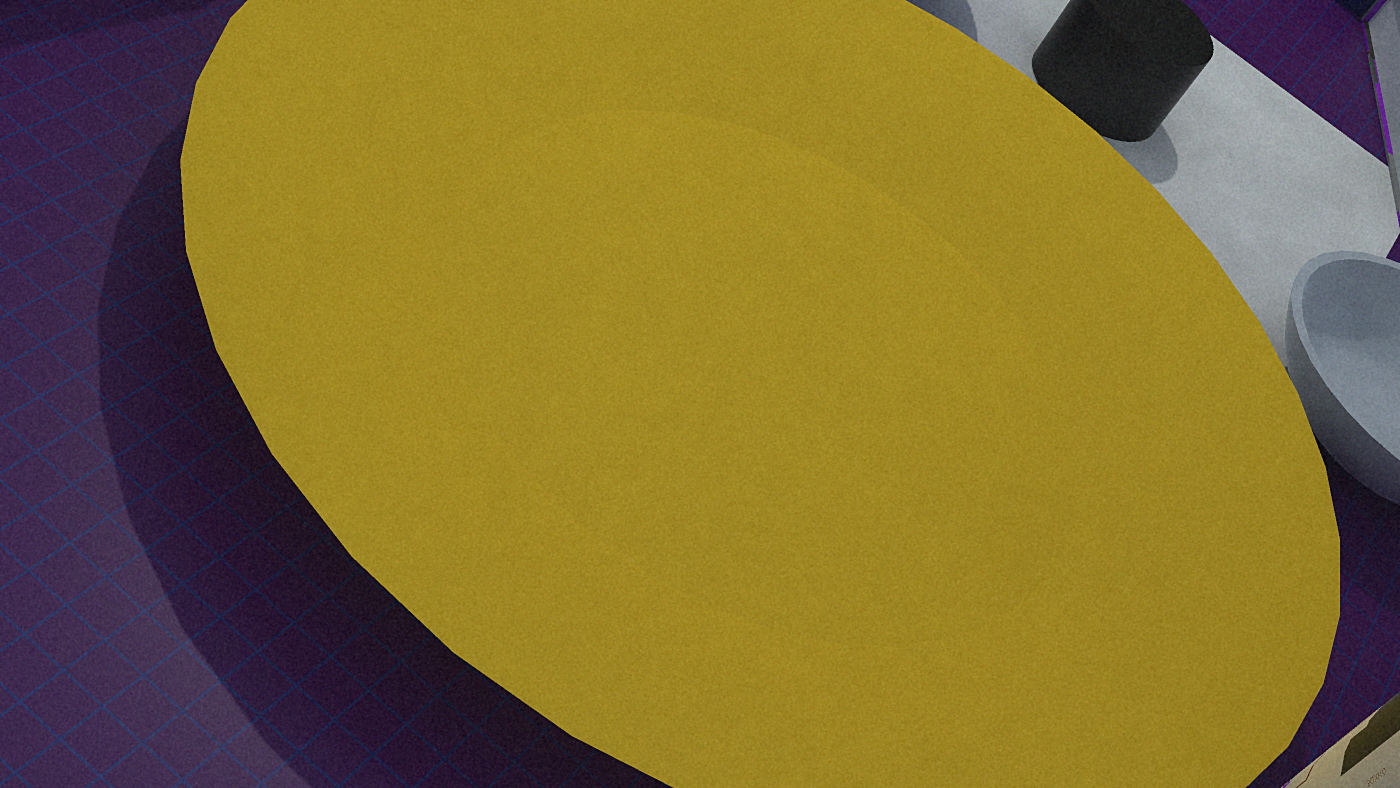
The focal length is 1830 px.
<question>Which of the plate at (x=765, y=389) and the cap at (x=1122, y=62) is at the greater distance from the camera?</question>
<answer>Of the plate at (x=765, y=389) and the cap at (x=1122, y=62), the one with the larger depth is the cap.</answer>
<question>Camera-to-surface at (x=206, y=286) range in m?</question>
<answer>The camera sees the surface at (x=206, y=286) at a depth of 0.314 meters.</answer>
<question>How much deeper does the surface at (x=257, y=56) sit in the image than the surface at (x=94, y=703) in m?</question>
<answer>With the surface at (x=94, y=703) set to zero depth, the surface at (x=257, y=56) sits at 0.080 meters.</answer>
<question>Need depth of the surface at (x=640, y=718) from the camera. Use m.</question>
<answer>The distance between the lens and the surface at (x=640, y=718) is 0.296 meters.</answer>
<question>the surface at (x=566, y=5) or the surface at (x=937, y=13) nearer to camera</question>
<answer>For the surface at (x=566, y=5) versus the surface at (x=937, y=13), closer to the camera is the surface at (x=566, y=5).</answer>
